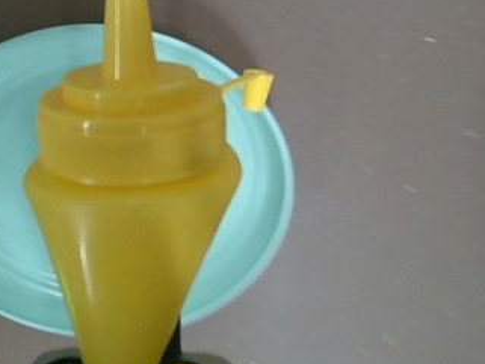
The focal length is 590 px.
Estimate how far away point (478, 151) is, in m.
0.338
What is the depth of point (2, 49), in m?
0.260
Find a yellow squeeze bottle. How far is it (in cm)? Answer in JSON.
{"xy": [133, 175], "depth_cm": 10.5}
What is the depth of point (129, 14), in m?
0.109
